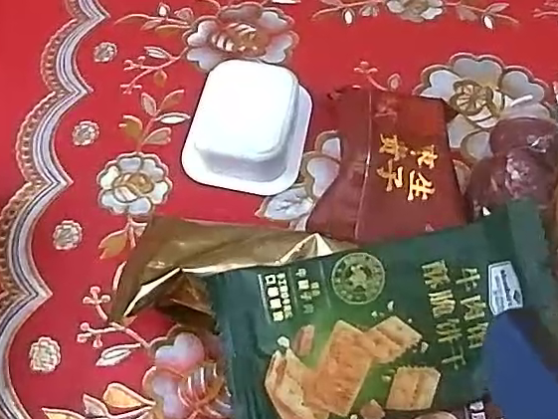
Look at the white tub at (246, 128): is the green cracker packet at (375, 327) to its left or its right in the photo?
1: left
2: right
2
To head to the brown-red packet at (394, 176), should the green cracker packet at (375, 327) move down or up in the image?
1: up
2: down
1
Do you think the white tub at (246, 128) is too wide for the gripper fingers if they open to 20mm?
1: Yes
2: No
1
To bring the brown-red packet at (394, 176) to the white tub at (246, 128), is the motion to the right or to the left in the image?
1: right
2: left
2
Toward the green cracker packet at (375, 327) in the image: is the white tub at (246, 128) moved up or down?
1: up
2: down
2
